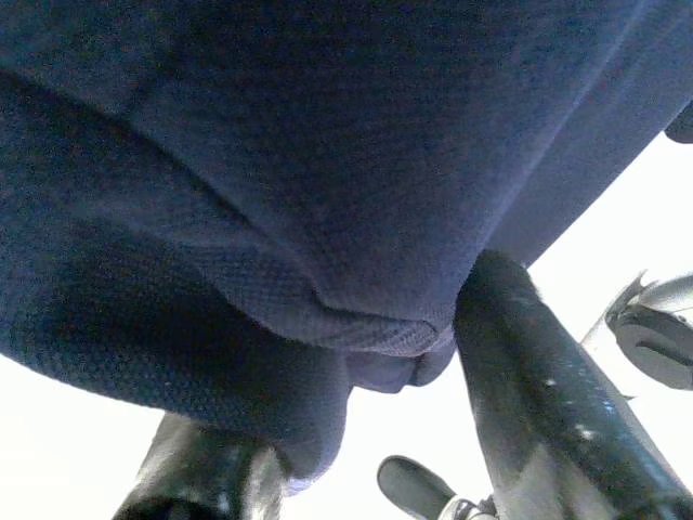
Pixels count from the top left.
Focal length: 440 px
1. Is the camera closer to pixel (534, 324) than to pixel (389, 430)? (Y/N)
Y
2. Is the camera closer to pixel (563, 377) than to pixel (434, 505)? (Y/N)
Y
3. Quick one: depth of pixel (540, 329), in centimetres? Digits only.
6.6
